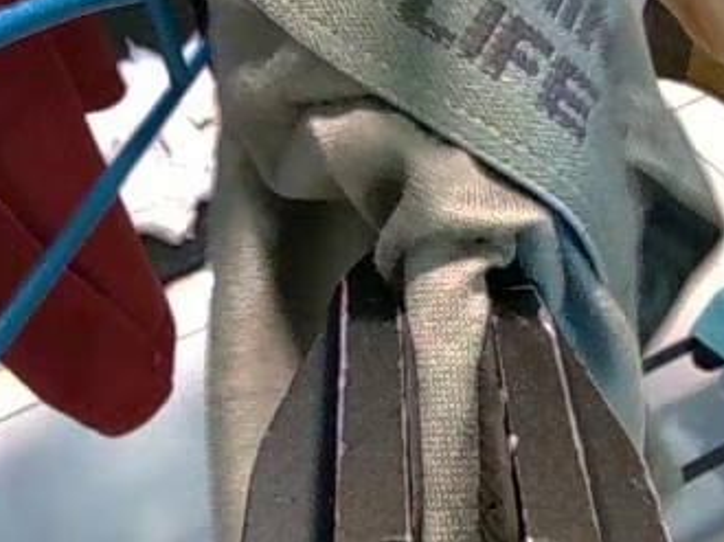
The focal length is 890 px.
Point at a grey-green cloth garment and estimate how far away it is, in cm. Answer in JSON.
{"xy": [442, 108], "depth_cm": 9.5}
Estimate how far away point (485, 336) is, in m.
0.084
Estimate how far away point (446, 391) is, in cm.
8.0
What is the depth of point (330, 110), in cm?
10.1
